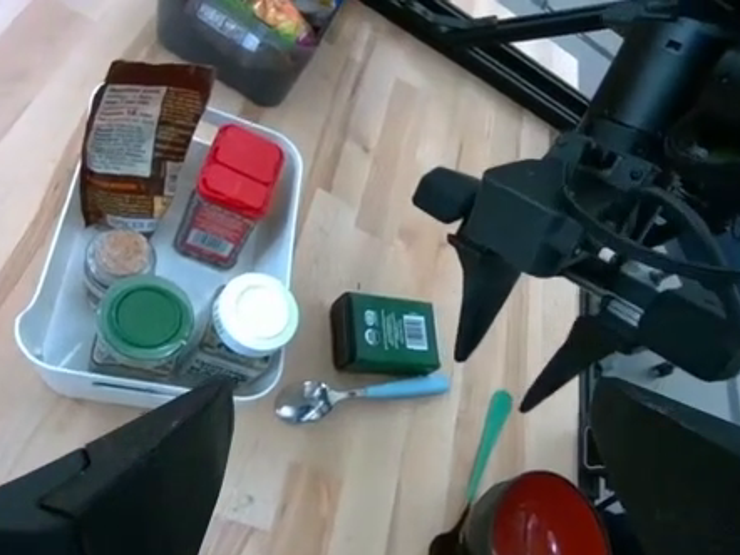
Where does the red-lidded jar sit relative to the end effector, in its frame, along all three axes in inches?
left by 3.7, up by 0.1, forward by 9.5
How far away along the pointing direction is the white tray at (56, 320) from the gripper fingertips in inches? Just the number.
8.7
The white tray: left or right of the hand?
left
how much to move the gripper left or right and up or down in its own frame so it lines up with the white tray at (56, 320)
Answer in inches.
left by 8.1, down by 2.7
